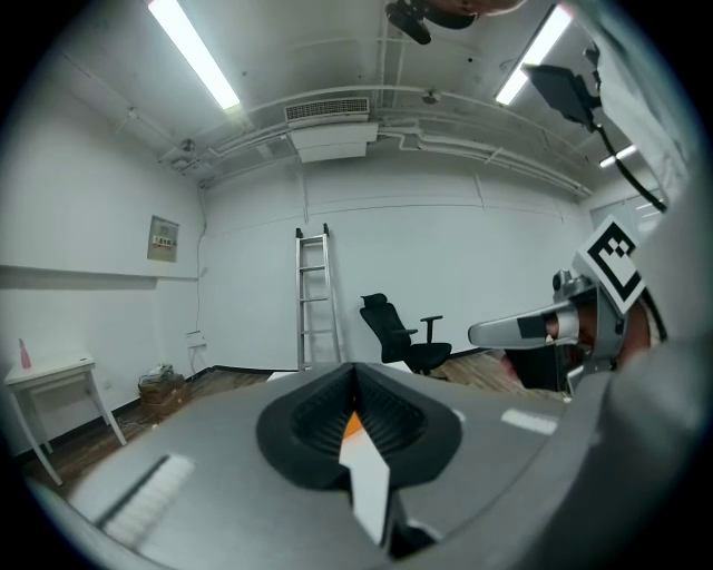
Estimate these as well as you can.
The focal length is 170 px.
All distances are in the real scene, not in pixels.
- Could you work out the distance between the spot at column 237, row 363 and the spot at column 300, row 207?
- roughly 222.1 cm
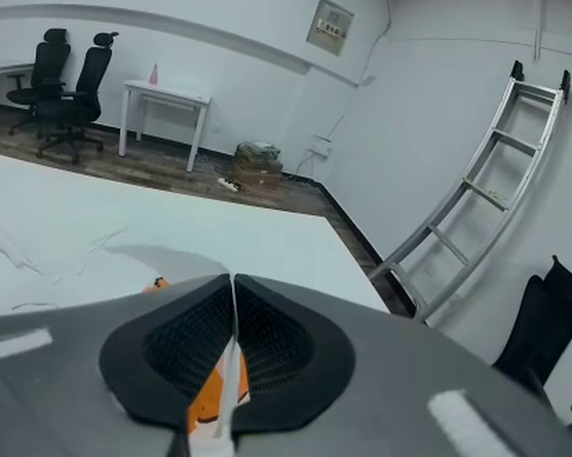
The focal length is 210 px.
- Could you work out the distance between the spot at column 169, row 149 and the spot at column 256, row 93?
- roughly 117.9 cm
